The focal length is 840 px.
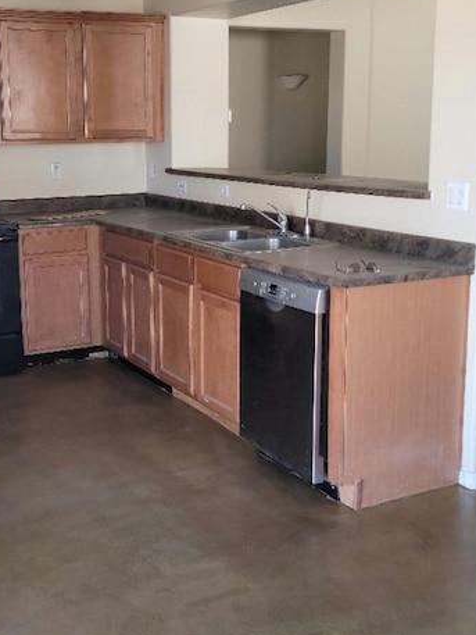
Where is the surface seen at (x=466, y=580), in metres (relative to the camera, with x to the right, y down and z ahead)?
(0.72, 0.83, 2.78)

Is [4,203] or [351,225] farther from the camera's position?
[4,203]

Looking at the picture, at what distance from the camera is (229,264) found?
3775 millimetres

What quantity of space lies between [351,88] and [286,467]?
3.87 m

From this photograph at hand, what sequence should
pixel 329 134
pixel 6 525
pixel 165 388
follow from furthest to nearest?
pixel 329 134
pixel 165 388
pixel 6 525

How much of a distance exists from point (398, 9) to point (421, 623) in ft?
17.2

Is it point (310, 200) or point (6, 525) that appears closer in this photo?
point (6, 525)

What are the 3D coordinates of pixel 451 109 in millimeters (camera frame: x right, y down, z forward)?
(814, -800, 3293)

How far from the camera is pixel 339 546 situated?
9.79ft

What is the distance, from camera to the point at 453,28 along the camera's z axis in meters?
3.24

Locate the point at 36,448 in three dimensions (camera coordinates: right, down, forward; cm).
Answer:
(-92, 60, 381)

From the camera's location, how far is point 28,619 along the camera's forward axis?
8.17 feet

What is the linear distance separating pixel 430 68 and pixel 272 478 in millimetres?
4530

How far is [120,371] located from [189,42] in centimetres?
212

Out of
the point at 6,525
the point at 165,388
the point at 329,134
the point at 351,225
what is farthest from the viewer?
the point at 329,134

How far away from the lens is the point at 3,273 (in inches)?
186

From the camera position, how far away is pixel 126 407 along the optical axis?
4.37m

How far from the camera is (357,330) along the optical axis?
123 inches

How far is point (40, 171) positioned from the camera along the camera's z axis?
541 centimetres

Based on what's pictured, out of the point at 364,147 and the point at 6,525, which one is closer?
the point at 6,525

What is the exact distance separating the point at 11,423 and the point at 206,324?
1.08 metres

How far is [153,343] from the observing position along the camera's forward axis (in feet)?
15.1

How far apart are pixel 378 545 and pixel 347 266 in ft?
3.43
